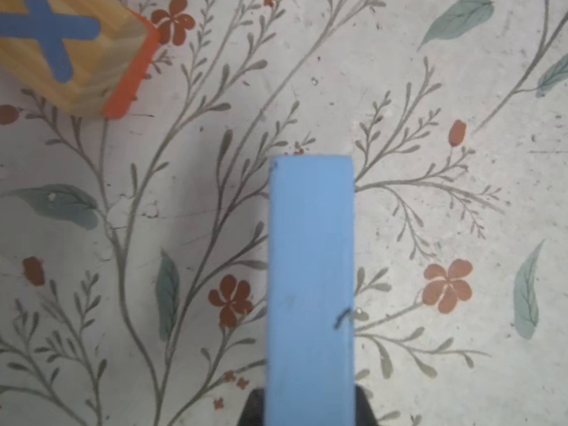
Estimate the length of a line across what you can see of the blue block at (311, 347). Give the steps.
Actual span ≈ 1.5 cm
Edges: (267, 347), (353, 347)
Span in pixels = 353 - 267 = 86 px
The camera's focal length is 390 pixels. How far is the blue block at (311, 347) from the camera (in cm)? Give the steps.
Depth = focal length * actual span / span in pixels = 390 * 1.5 / 86 = 6.8 cm
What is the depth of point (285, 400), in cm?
6.8
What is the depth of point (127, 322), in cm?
13.2
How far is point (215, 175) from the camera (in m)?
0.13
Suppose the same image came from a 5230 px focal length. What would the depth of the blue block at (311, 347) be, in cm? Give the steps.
Depth = focal length * actual span / span in pixels = 5230 * 1.5 / 86 = 91.2 cm
